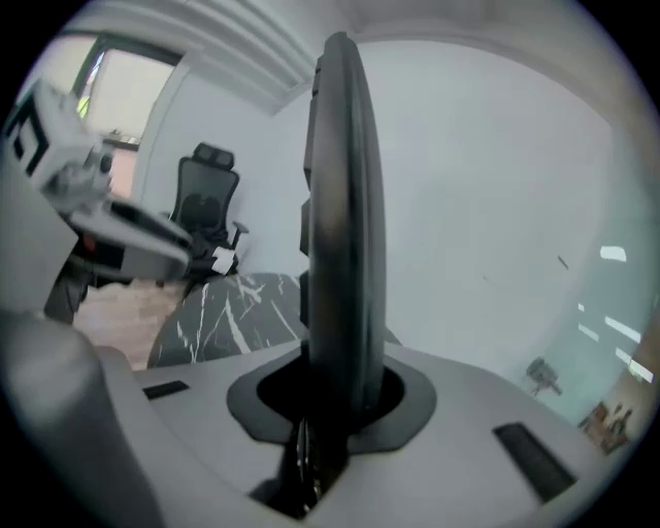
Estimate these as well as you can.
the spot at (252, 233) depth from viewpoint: 124.7 centimetres
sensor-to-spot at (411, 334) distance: 61.4 centimetres
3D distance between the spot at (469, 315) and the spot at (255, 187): 169.9 centimetres
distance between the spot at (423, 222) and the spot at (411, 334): 49.1 centimetres
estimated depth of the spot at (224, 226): 121.3 centimetres
